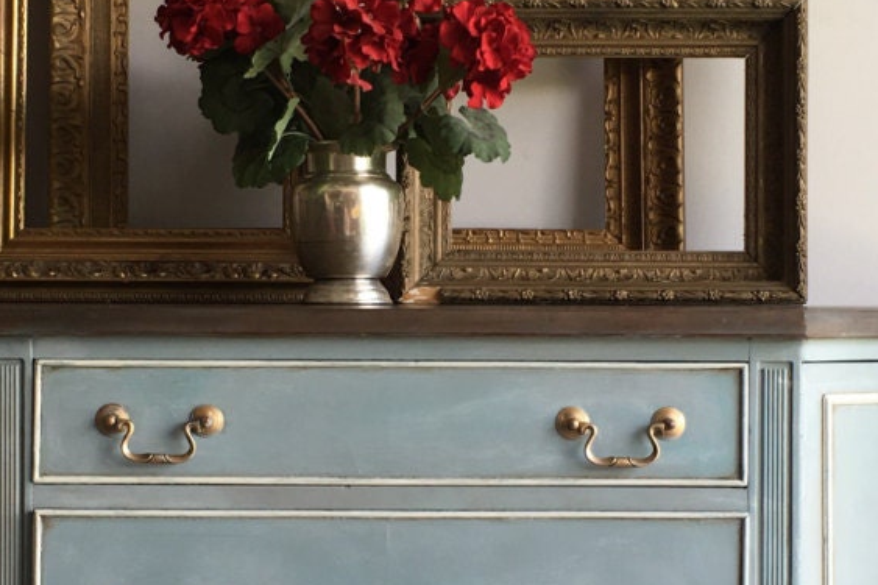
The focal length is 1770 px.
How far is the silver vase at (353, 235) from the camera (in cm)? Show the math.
Edges: (329, 144), (330, 304)
Physical size ≈ 17.7 cm
Size in the image = √((330 - 329)² + (304 - 144)²) = 160 px
Depth = focal length · physical size / size in the image = 1770 · 17.7 / 160 = 195.8 cm
